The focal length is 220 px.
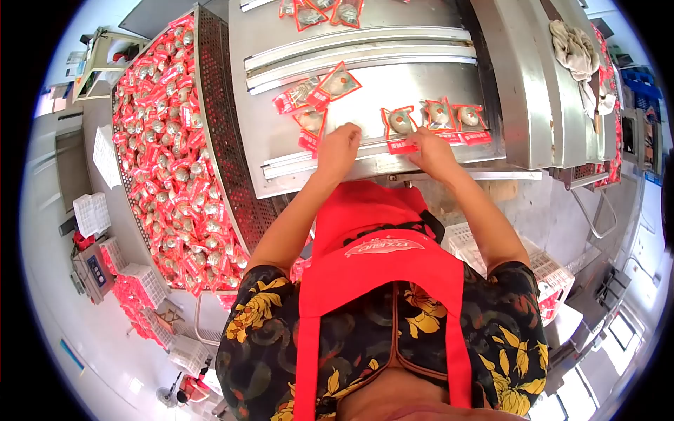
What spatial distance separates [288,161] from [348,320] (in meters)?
0.405

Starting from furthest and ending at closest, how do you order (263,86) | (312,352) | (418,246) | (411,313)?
1. (263,86)
2. (418,246)
3. (411,313)
4. (312,352)

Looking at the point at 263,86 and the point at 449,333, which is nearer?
the point at 449,333

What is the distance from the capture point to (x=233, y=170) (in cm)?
64.8

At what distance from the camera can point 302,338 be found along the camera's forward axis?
0.193 meters

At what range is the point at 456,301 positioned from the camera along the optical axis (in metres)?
0.214

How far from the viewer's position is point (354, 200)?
64.3 centimetres

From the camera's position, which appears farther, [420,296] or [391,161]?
[391,161]

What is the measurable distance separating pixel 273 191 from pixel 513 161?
25.19 inches

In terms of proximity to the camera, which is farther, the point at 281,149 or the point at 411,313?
the point at 281,149

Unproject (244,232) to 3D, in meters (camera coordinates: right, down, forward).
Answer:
(-0.354, 0.098, 0.661)

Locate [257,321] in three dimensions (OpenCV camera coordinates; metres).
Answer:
(-0.116, 0.148, 0.221)

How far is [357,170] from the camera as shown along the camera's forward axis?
1.826 feet

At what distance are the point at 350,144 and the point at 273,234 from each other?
22.9 cm

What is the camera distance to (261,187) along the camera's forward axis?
0.570 meters

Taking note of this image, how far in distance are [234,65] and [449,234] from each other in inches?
61.31

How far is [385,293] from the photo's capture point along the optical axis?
0.236 meters

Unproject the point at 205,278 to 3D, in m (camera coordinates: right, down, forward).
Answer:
(-0.614, 0.319, 0.723)

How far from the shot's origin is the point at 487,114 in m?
0.495

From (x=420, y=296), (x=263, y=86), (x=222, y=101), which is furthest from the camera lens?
(x=222, y=101)

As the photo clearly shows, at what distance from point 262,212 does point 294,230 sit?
52.7 centimetres

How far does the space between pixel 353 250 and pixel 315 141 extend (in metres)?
0.279

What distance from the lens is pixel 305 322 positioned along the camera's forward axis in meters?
0.212
